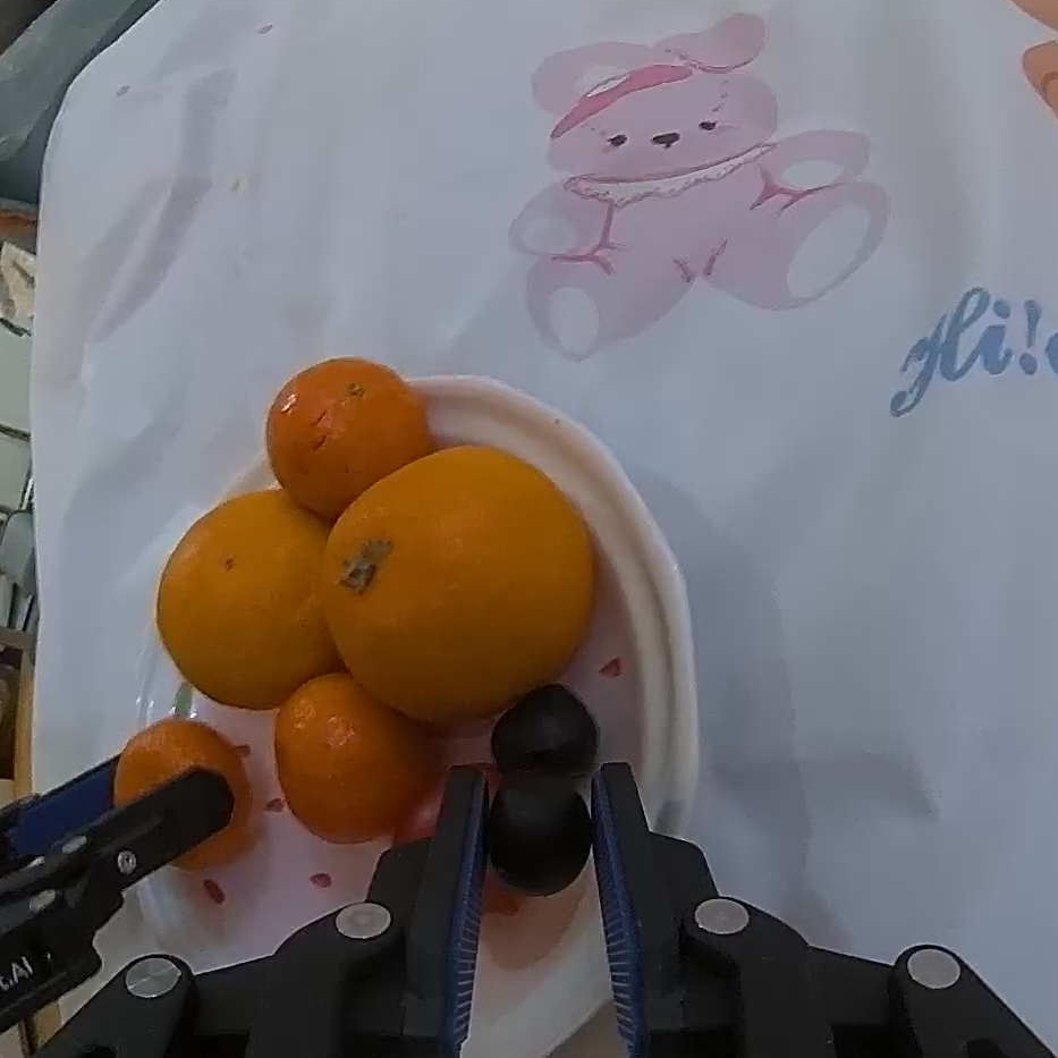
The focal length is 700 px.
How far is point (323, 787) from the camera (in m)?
0.154
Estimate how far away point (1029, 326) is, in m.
0.107
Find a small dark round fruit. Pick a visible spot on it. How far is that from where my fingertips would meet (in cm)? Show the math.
Where the fingertips would meet: pixel (542, 803), depth ≈ 12.9 cm
Small dark round fruit: pixel (547, 734), depth ≈ 14.3 cm
Forward = object depth - fingertip depth = 14.3 - 12.9 = 1.4 cm
Right of the fingertips ≈ 0.1 cm
Down from the fingertips ≈ -1.1 cm
Distance = √(forward² + right² + down²) = √(1.4² + 0.1² + (-1.1)²) = 1.8 cm
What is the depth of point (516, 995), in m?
0.138
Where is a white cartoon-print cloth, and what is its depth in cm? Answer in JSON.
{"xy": [1038, 416], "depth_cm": 10.6}
